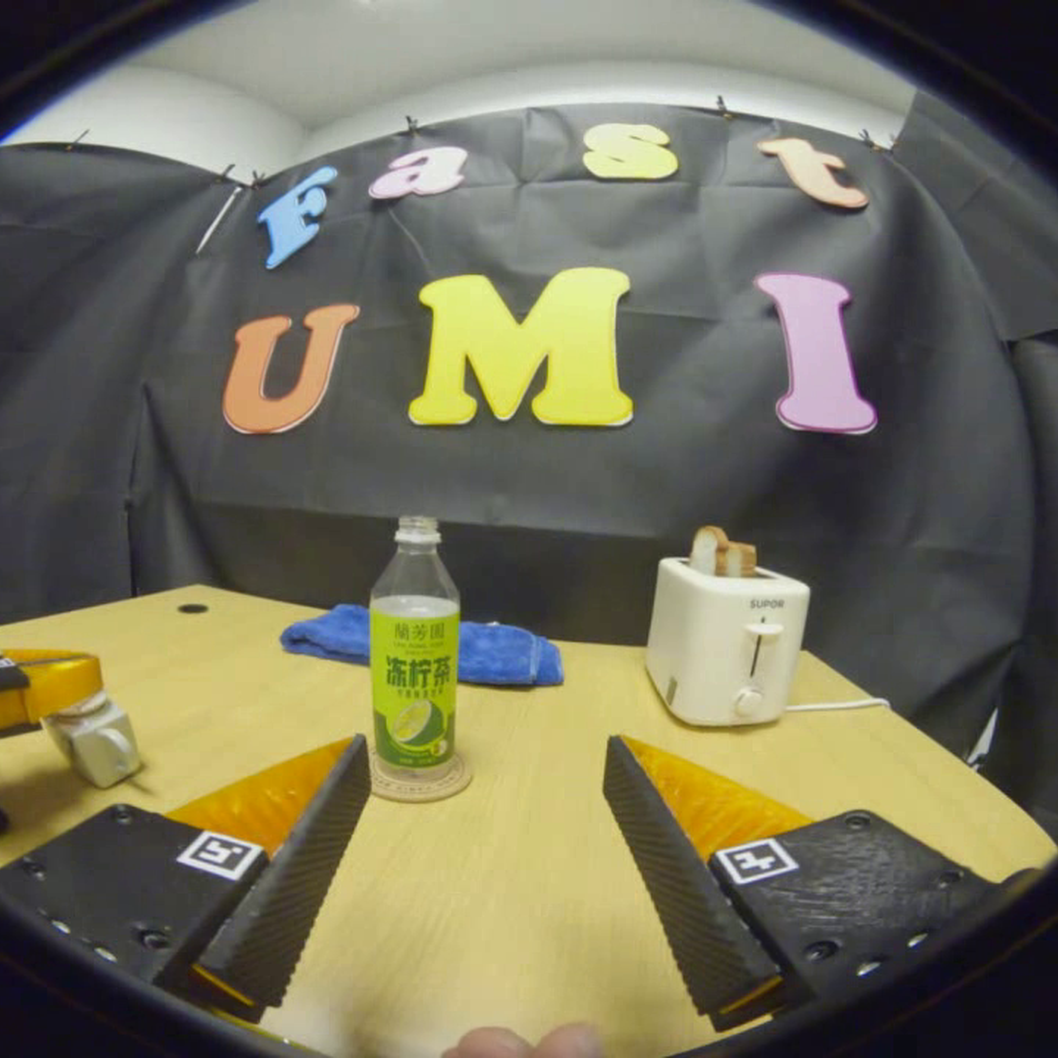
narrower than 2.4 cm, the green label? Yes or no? No.
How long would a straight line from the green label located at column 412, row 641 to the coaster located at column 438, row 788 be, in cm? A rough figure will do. Looks like 12 cm.
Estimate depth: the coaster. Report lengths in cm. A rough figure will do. I'd estimate 28 cm.
